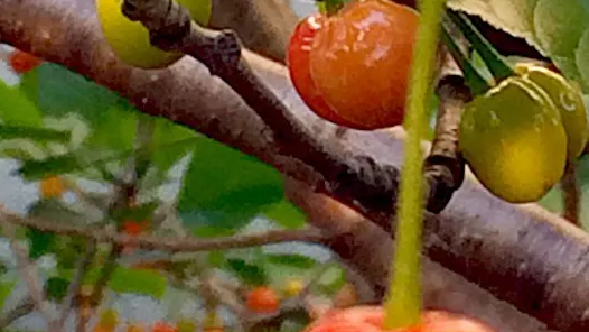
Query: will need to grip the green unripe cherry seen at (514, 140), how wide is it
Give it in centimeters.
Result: 1.2 cm
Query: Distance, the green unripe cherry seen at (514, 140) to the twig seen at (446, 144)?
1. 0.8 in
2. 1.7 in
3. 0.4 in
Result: 3
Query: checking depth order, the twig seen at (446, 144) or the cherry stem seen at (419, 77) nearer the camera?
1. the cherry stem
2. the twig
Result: 1
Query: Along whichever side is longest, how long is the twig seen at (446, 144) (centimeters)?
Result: 1.4 cm
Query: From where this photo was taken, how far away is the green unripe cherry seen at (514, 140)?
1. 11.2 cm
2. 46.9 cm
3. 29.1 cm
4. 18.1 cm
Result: 4
